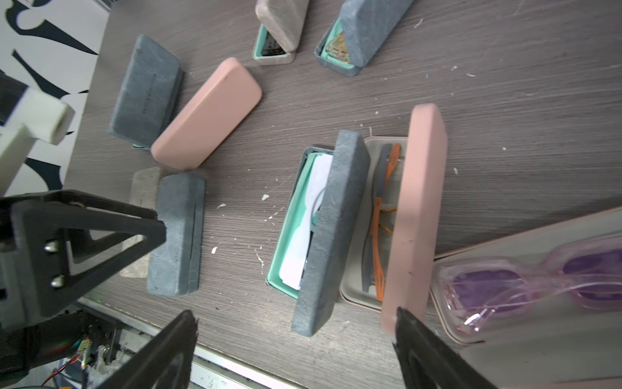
Are the gripper fingertips closer than 37 mm to the felt lid at (329, 247)?

no

whats the distance gripper tips -> the pink case at (227, 96)

About 259 mm straight-line.

